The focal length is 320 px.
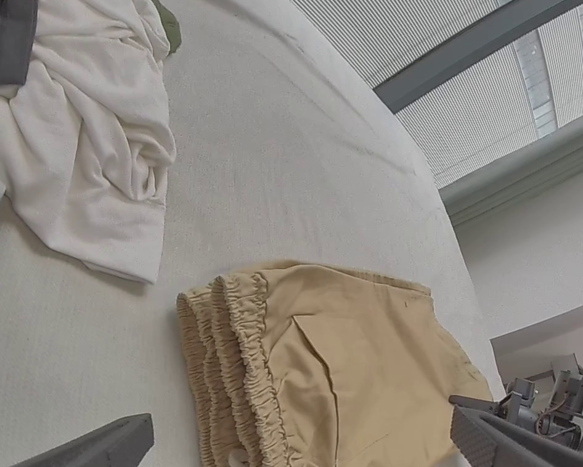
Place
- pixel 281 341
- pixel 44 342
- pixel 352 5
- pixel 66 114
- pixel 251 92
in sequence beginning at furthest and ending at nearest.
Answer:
1. pixel 352 5
2. pixel 251 92
3. pixel 281 341
4. pixel 66 114
5. pixel 44 342

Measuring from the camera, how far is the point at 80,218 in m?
0.162

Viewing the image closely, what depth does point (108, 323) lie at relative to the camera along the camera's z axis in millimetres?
158

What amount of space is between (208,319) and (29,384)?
10.1 centimetres

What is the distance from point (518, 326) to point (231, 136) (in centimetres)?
199.9

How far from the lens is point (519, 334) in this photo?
5.445 feet

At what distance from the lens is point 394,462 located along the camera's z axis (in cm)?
24.0

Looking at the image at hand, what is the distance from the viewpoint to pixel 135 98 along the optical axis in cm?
19.1

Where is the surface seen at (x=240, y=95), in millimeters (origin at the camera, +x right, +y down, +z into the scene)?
(-62, -169, 374)

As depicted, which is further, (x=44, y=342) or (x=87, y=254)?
(x=87, y=254)

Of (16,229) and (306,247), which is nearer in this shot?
(16,229)

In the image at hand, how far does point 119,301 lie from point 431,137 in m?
1.705

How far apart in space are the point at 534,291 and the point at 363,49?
1.620m

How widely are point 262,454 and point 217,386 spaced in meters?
0.046

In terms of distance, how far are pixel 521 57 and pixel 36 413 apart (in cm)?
180.3

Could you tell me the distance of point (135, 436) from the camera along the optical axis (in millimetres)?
76

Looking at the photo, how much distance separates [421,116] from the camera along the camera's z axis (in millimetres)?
1451

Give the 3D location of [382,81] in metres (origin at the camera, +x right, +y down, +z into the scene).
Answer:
(0.420, -0.712, 1.395)

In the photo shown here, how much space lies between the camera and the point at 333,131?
567 mm

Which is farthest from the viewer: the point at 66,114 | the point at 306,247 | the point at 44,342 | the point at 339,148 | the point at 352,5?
the point at 352,5

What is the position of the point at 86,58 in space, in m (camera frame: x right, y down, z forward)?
(-0.127, -0.111, 0.166)

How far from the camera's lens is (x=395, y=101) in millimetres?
1342

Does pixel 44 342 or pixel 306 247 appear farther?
pixel 306 247
